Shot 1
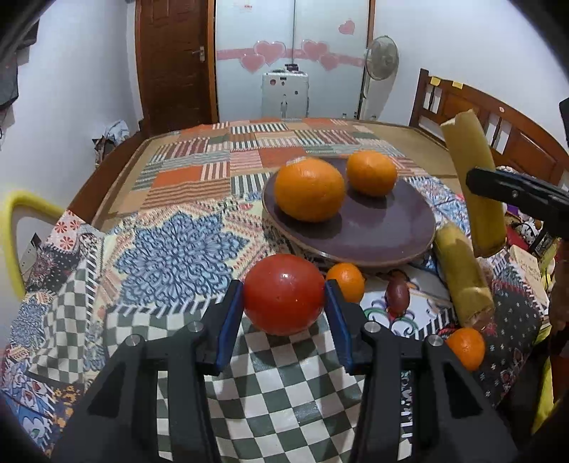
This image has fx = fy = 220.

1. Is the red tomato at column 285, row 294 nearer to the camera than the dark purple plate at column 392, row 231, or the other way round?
The red tomato
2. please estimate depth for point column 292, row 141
890 millimeters
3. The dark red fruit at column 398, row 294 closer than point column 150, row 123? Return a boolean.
True
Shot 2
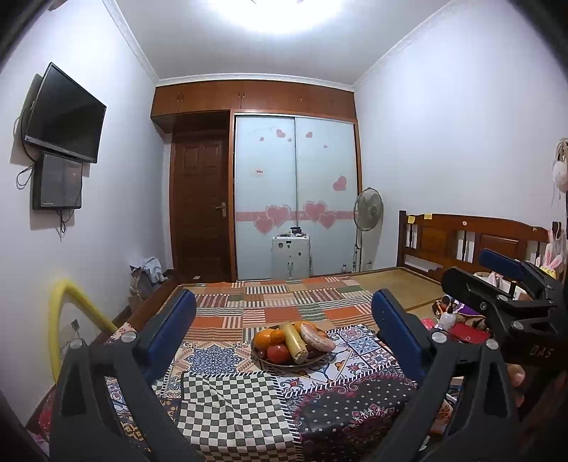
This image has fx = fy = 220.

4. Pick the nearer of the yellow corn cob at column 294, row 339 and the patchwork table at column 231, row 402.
The patchwork table
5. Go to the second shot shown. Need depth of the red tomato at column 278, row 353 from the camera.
411 millimeters
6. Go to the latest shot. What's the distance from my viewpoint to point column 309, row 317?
1028 millimeters
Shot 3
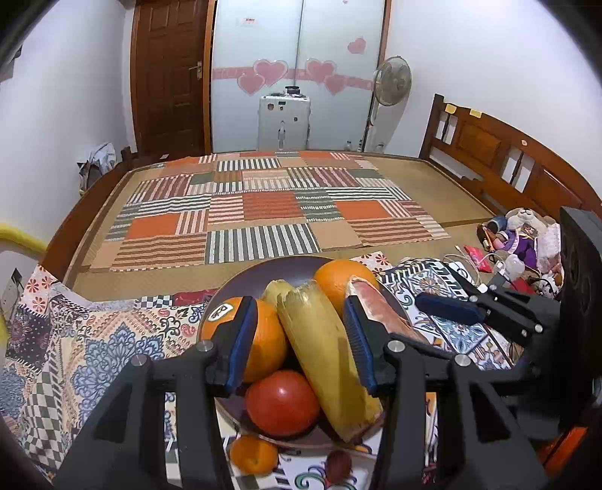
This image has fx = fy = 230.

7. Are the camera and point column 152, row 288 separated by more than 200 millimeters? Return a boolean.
True
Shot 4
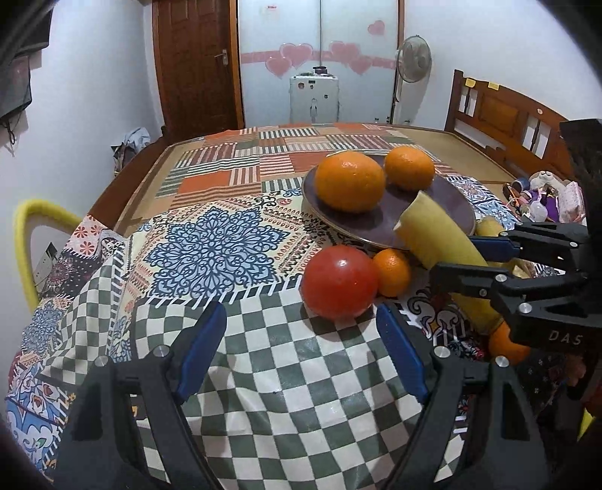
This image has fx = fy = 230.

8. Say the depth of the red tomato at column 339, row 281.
128 millimeters
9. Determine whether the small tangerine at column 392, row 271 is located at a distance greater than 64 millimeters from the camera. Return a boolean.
True
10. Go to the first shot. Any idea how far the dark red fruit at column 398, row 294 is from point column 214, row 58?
2073 millimeters
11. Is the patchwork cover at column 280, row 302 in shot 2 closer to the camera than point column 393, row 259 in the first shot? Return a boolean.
False
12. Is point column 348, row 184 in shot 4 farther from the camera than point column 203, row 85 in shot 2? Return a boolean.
False
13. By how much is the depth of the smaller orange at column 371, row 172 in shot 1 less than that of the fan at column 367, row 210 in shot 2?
1793 millimeters
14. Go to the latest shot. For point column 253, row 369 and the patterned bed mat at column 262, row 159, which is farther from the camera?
The patterned bed mat at column 262, row 159
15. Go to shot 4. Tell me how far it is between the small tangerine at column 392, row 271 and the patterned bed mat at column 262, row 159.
769 millimeters
